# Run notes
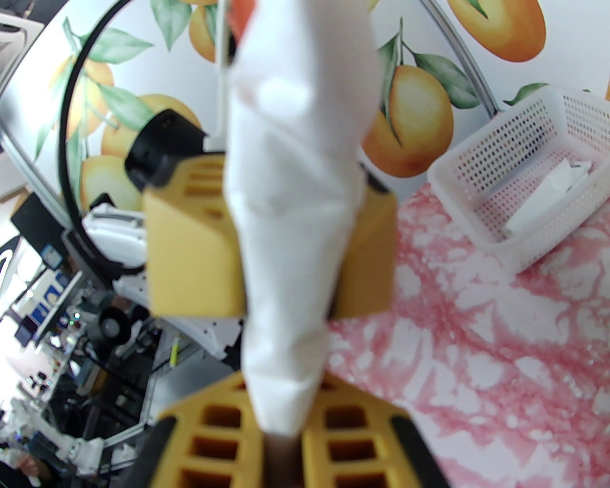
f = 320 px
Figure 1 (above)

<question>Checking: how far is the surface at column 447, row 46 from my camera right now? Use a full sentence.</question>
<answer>The surface at column 447, row 46 appears at a camera distance of 0.623 metres.</answer>
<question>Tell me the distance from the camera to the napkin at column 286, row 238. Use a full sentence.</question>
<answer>The camera depth at the napkin at column 286, row 238 is 0.051 metres.</answer>
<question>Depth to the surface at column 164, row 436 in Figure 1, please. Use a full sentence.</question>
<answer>The surface at column 164, row 436 in Figure 1 lies at roughly 0.052 metres from the camera.</answer>
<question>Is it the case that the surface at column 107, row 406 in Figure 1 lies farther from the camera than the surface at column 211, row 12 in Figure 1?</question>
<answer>Yes</answer>
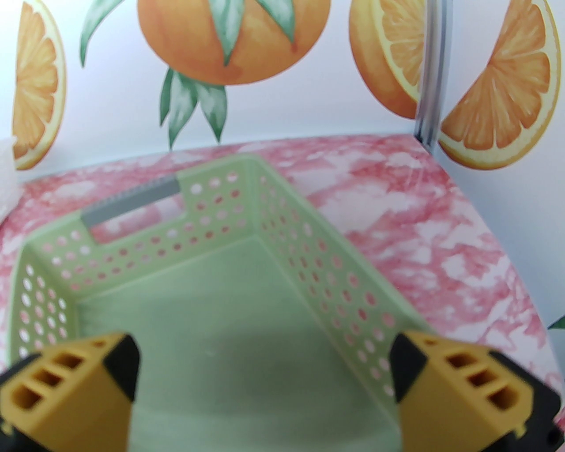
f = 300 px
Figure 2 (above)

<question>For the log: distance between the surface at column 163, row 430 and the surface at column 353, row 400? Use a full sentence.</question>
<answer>Between the surface at column 163, row 430 and the surface at column 353, row 400, the distance is 0.126 metres.</answer>
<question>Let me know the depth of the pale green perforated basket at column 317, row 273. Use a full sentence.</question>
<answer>From the lens, the pale green perforated basket at column 317, row 273 is about 0.182 metres away.</answer>
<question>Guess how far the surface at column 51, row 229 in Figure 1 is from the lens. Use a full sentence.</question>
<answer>The camera sees the surface at column 51, row 229 in Figure 1 at a depth of 0.739 metres.</answer>
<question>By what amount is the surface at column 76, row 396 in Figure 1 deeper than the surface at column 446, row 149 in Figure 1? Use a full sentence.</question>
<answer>The distance from the camera to the surface at column 76, row 396 in Figure 1 exceeds that to the surface at column 446, row 149 in Figure 1 by 1.863 metres.</answer>
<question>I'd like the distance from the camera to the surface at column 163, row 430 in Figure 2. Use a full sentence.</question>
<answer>The distance between the lens and the surface at column 163, row 430 in Figure 2 is 0.141 metres.</answer>
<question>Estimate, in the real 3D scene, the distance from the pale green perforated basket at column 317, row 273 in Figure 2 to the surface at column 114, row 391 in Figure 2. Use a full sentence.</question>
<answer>From the pale green perforated basket at column 317, row 273 in Figure 2 to the surface at column 114, row 391 in Figure 2 it is 0.139 metres.</answer>
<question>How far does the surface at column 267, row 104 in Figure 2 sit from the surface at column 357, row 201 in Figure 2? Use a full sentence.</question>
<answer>Measured point to point, the surface at column 357, row 201 in Figure 2 and the surface at column 267, row 104 in Figure 2 are 0.212 metres apart.</answer>
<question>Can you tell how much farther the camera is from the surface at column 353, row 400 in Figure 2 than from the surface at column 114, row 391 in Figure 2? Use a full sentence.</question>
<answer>The depth offset of the surface at column 353, row 400 in Figure 2 relative to the surface at column 114, row 391 in Figure 2 is 0.080 metres.</answer>
